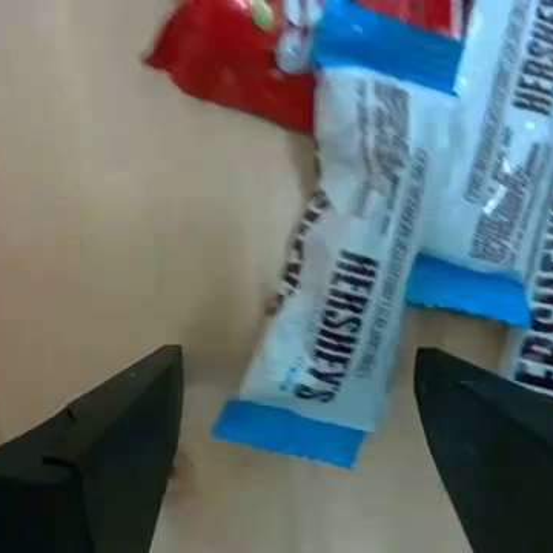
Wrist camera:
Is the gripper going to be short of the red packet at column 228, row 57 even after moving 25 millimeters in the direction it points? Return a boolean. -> false
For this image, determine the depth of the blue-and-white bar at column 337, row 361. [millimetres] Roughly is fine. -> 99
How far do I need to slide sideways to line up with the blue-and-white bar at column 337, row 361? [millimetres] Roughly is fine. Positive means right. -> 6
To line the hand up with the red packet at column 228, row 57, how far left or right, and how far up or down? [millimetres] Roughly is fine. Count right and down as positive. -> [-16, -64]
